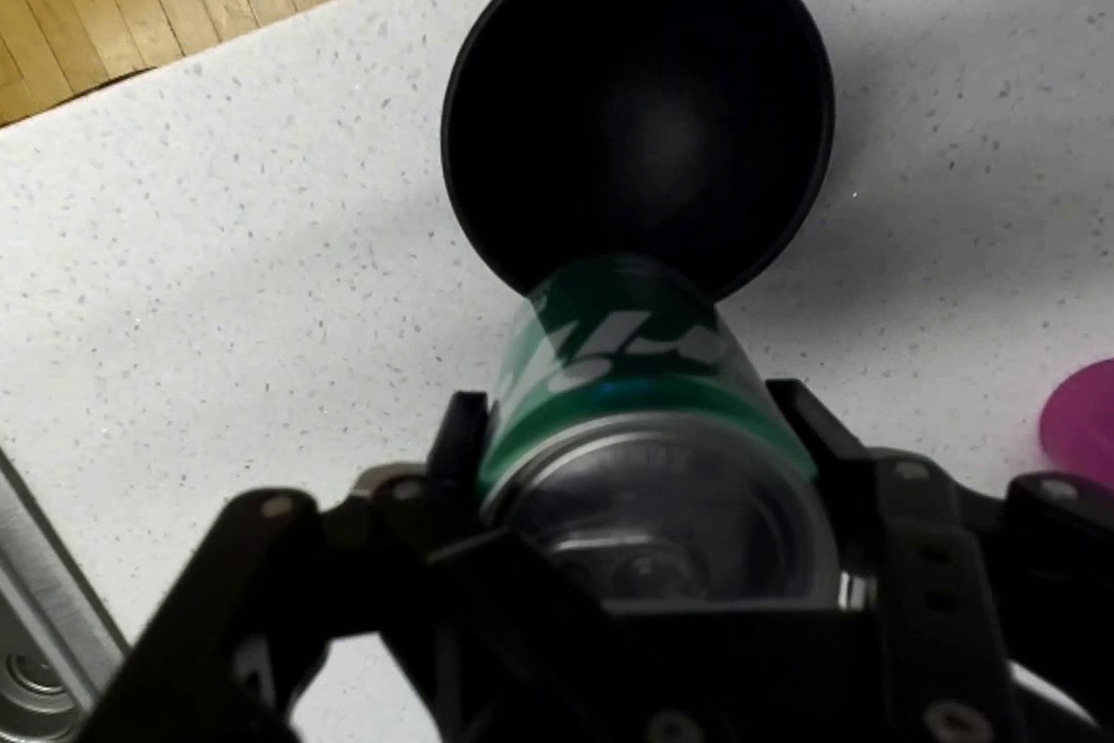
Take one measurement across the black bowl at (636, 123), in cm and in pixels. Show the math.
Actual span: about 12.6 cm
Edges: (442, 128), (832, 128)
Span in pixels = 832 - 442 = 390 px
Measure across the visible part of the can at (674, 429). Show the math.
Actual span: about 4.9 cm
Edges: (490, 429), (791, 429)
Span in pixels = 791 - 490 = 301 px
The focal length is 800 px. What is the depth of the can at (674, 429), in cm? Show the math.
Depth = focal length * actual span / span in pixels = 800 * 4.9 / 301 = 13.0 cm
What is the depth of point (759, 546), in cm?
12.8
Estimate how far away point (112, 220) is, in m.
0.33
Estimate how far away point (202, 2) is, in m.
1.11
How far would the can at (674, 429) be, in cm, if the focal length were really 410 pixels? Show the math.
Depth = focal length * actual span / span in pixels = 410 * 4.9 / 301 = 6.7 cm
